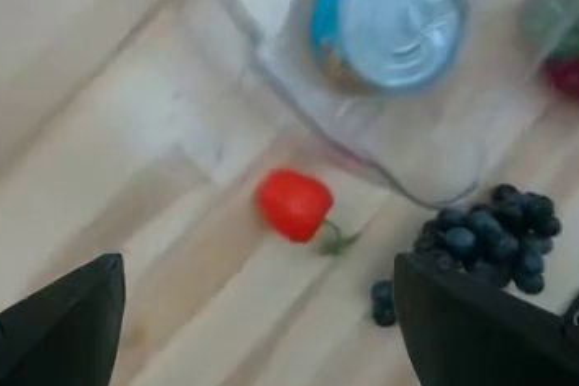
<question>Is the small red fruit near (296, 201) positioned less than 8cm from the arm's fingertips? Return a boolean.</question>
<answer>False</answer>
